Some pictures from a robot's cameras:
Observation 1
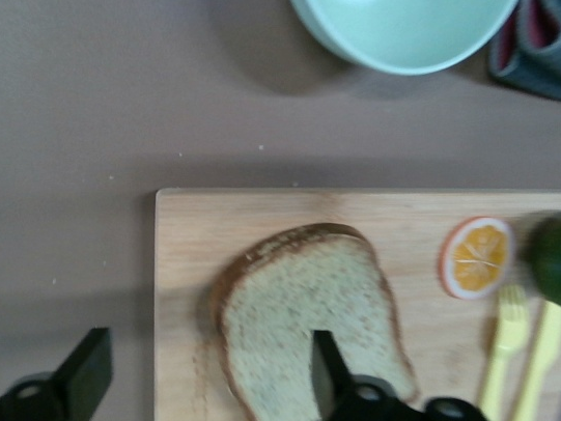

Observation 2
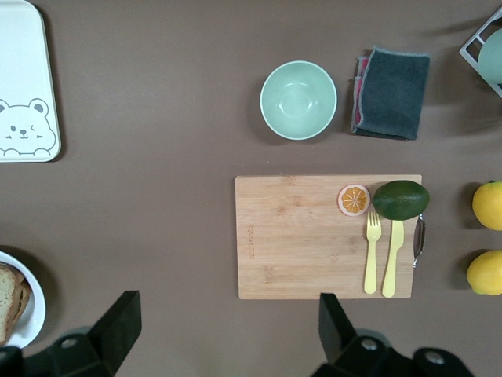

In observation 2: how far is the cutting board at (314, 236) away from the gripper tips That's about 0.417 metres.
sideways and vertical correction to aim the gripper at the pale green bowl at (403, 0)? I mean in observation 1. 0.101 metres to the right and 0.161 metres up, then it's aligned.
